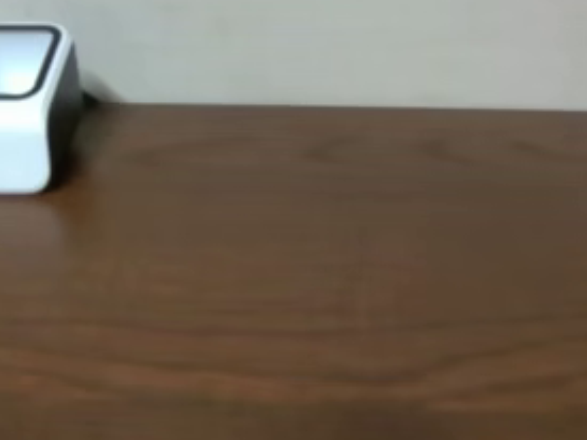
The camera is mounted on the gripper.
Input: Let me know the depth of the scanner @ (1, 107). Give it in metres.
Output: roughly 0.441 metres
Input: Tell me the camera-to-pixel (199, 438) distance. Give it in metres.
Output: roughly 0.301 metres
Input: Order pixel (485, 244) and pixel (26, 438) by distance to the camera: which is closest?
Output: pixel (26, 438)
